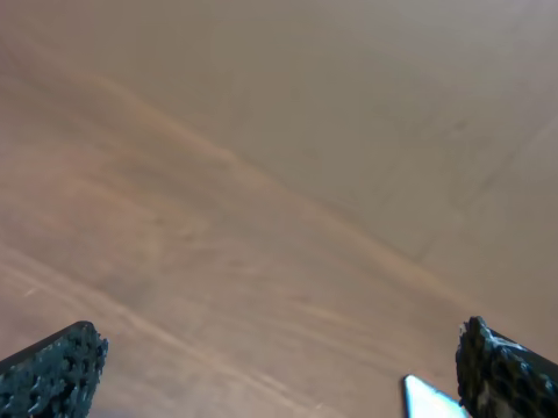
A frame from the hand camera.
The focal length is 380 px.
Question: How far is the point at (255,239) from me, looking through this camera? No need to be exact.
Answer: 0.45 m

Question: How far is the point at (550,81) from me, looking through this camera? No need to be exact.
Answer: 0.53 m

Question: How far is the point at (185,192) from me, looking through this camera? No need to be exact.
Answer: 0.46 m

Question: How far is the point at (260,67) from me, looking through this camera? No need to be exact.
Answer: 0.57 m

